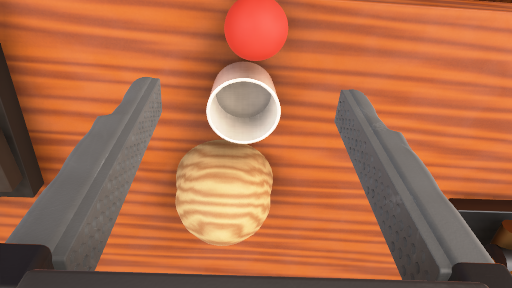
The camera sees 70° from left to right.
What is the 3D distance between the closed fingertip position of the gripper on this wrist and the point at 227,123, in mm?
211

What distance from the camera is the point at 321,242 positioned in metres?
0.519

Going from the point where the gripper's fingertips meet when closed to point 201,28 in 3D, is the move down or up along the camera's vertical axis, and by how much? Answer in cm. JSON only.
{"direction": "up", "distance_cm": 9.1}

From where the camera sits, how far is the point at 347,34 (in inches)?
14.07

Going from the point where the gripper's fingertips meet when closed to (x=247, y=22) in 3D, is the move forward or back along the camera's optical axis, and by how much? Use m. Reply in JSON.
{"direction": "forward", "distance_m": 0.123}

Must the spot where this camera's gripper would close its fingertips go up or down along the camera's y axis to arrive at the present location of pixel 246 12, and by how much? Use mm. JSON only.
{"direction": "up", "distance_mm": 85}

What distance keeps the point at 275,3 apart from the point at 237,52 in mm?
51

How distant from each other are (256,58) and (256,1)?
4.6 cm

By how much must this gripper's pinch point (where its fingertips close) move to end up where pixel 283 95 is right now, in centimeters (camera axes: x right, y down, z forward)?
(3.2, -3.2, 22.4)

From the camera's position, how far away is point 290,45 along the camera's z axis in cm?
36.2

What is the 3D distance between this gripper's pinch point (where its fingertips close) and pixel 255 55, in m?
0.150

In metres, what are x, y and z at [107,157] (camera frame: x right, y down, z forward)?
(-0.044, 0.004, 0.107)

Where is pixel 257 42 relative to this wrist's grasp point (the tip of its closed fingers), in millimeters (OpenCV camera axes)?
(4, -63, 129)

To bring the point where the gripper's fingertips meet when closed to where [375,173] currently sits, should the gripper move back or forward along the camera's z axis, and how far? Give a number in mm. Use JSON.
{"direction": "back", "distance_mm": 47}

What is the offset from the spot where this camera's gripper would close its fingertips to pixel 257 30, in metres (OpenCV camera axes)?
(0.004, -0.071, 0.124)

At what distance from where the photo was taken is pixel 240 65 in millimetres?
356

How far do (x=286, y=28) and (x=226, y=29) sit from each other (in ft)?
0.166

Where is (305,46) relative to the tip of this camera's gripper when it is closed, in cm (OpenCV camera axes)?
(5.2, -7.7, 19.6)

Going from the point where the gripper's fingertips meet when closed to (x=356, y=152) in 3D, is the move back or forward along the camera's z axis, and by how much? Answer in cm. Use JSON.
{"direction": "back", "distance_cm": 3.0}

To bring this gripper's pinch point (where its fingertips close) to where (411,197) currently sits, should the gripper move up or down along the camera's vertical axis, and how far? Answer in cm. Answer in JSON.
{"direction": "down", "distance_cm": 3.5}
